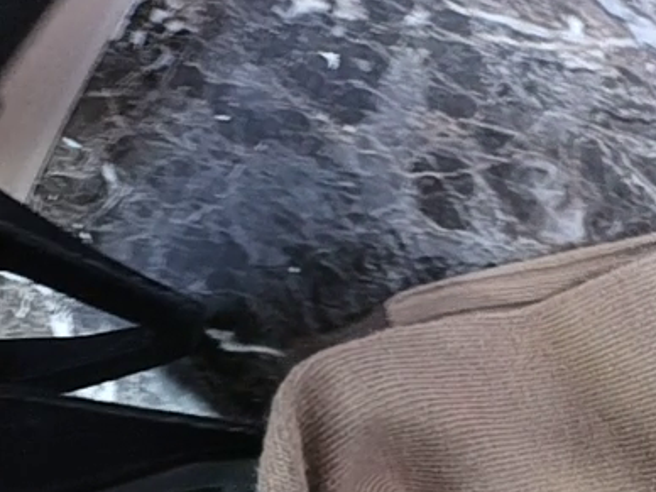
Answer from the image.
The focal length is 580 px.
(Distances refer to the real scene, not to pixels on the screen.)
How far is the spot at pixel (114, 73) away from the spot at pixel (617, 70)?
Roughly 155 millimetres in a straight line.
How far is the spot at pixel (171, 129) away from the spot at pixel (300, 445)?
Roughly 106 millimetres in a straight line.
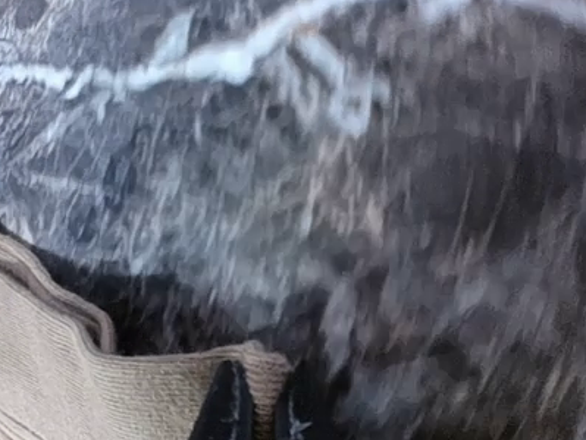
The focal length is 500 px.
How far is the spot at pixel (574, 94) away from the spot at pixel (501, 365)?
Roughly 46 millimetres in a straight line.
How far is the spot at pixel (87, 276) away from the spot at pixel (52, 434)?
Roughly 59 millimetres in a straight line.
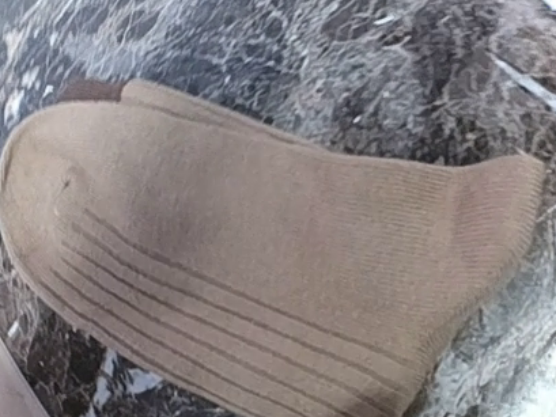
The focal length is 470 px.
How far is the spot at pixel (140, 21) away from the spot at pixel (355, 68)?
Roughly 87 millimetres in a straight line.
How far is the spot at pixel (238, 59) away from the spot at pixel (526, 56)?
Roughly 93 millimetres in a straight line.
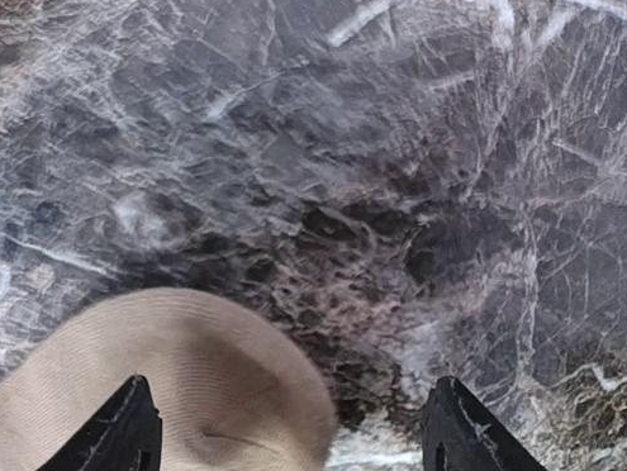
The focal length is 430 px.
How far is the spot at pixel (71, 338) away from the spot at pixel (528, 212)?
Roughly 135 millimetres in a straight line.
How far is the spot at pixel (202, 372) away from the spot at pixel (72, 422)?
Roughly 50 millimetres in a straight line.
